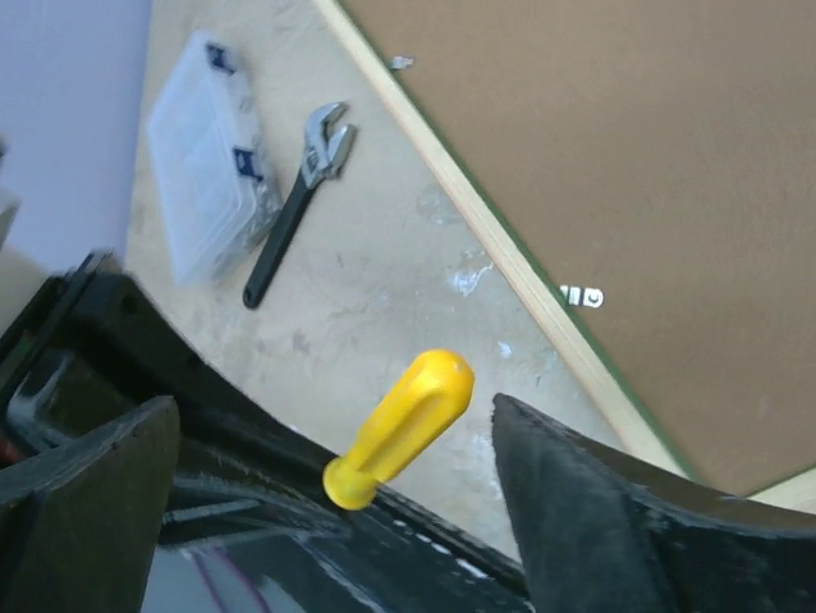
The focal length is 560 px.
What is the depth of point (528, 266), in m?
0.275
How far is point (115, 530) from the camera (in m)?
0.105
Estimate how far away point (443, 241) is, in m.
0.336
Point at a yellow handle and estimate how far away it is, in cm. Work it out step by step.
Pixel: (429, 398)
Edge pixels: (374, 410), (421, 450)
Size in pixels = sqrt((421 - 374)**2 + (450 - 410)**2) = 62 px
True size ~ 1.7 cm
Distance = focal length * true size / size in pixels = 560 * 1.7 / 62 = 15.4 cm
